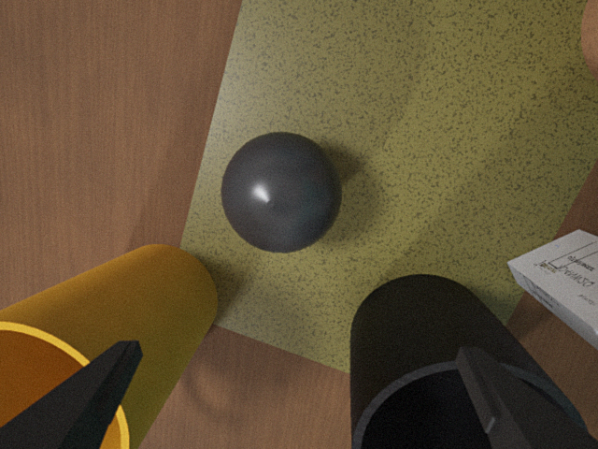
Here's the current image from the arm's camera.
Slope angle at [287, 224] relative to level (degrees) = 23 deg
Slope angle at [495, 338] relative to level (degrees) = 90 deg
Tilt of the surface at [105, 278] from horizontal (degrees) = 87 deg
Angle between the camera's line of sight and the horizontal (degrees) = 75 deg
